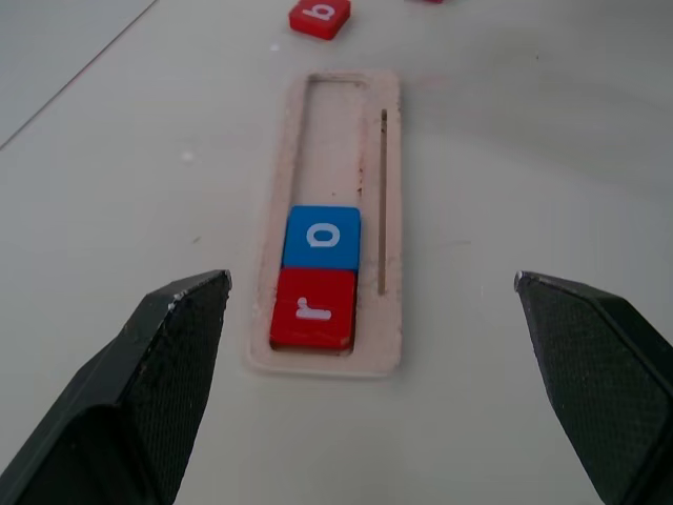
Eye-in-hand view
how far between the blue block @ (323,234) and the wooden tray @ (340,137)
5.9 cm
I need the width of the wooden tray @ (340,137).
5.8 cm
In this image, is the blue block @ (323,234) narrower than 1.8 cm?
No
